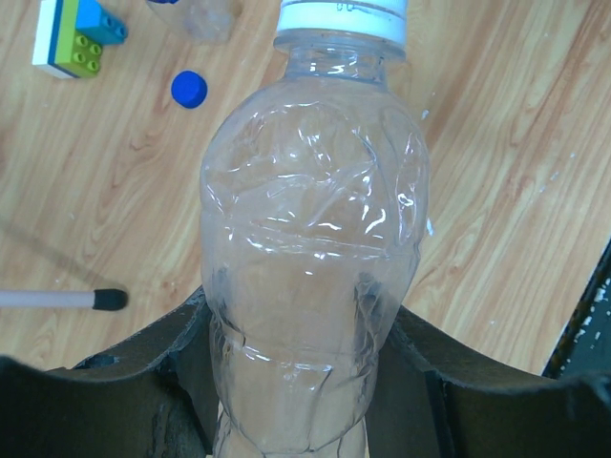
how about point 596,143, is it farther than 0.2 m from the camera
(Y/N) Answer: Y
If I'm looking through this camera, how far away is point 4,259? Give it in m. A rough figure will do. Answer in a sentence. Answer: Point 4,259 is at a depth of 0.42 m.
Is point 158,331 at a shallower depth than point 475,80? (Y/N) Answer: Y
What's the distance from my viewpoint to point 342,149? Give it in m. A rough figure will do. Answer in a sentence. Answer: The picture puts point 342,149 at a depth of 0.09 m.
